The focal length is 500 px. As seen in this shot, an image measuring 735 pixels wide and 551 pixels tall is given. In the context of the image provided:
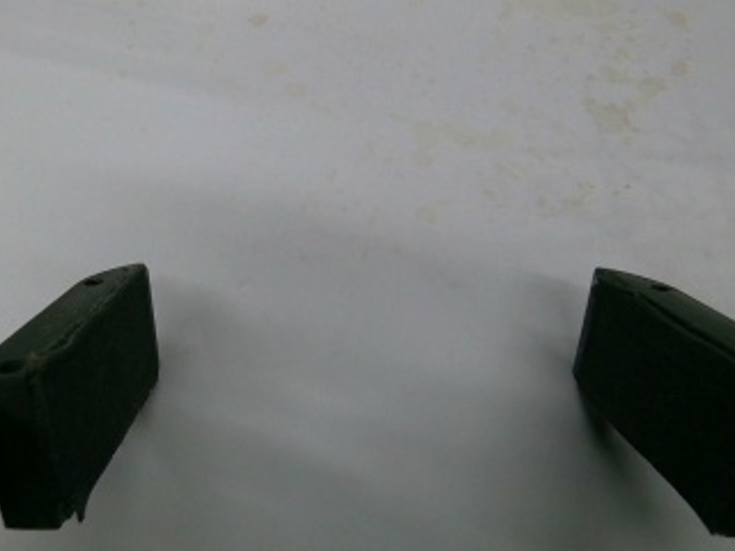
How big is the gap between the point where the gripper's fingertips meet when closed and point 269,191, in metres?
0.036

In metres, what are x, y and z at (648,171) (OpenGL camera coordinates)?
(0.072, 0.027, -0.135)

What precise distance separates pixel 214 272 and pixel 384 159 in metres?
0.052

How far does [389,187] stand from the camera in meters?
0.125

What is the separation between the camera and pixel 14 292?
0.103 metres

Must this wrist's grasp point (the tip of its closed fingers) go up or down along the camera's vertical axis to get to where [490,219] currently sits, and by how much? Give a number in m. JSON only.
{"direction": "up", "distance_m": 0.020}

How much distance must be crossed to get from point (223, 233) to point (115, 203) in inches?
1.11

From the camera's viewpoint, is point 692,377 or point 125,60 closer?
point 692,377

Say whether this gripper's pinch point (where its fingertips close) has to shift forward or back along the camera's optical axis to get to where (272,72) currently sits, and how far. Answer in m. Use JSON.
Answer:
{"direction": "forward", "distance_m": 0.026}

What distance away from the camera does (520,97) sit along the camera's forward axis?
0.143 meters

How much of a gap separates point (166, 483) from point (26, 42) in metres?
0.132

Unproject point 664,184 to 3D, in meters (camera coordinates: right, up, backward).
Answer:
(0.075, 0.023, -0.133)

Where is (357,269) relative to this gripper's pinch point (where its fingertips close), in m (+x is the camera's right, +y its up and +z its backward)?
(-0.001, 0.008, -0.001)

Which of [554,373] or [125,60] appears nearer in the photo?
[554,373]

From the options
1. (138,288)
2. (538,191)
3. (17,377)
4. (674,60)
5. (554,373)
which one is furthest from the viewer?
(674,60)

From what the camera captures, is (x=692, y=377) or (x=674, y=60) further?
(x=674, y=60)

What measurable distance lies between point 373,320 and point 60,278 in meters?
0.070

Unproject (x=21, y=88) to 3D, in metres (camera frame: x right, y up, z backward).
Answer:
(-0.095, 0.052, -0.129)

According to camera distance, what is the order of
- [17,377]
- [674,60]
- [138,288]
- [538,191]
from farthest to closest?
[674,60] → [538,191] → [138,288] → [17,377]

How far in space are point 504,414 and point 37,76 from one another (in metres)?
0.148

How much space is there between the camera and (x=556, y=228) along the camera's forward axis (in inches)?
4.88

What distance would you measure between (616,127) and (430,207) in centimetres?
6.0

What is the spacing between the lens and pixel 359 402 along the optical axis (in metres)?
0.101

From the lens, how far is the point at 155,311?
0.343 feet

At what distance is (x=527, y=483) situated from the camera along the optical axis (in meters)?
0.097

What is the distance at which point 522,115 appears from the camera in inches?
5.49

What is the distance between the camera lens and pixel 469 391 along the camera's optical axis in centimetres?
10.4
